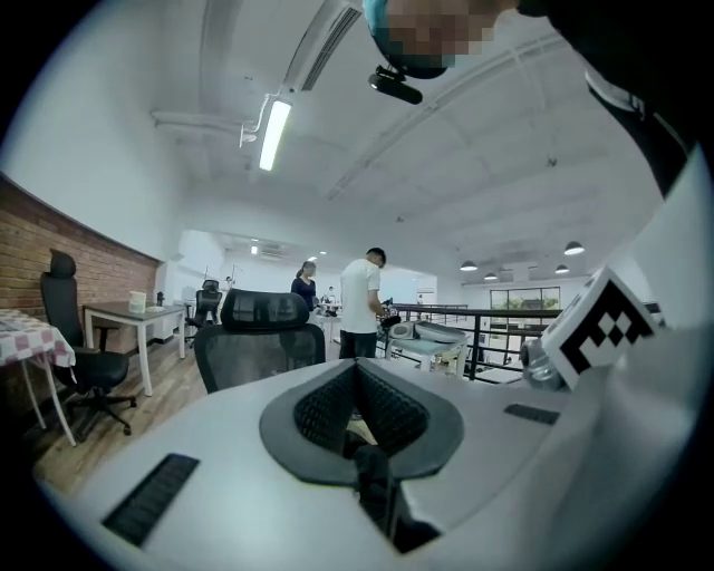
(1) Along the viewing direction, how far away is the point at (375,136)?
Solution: 193.8cm
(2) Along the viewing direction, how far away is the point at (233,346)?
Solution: 47.7cm
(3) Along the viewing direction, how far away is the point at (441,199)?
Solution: 356.7cm
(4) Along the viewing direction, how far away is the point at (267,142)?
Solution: 147.5cm
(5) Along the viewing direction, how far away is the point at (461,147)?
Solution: 205.8cm
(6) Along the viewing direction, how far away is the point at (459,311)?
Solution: 169.3cm
